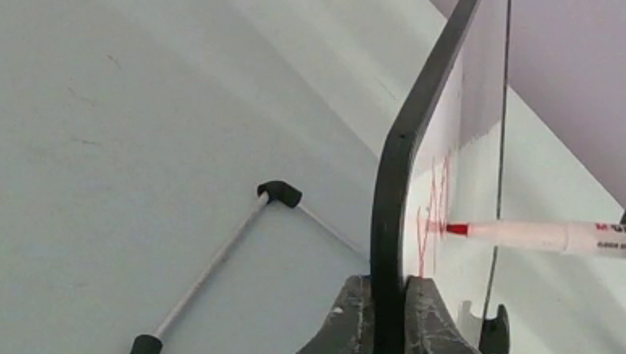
How far does the camera sit from the spot at pixel (434, 178), in inches?
6.5 in
How far does the camera sit from the spot at pixel (243, 16), in inches?
19.9 in
How far does the camera sit from the spot at pixel (304, 44), in inches?
21.0 in
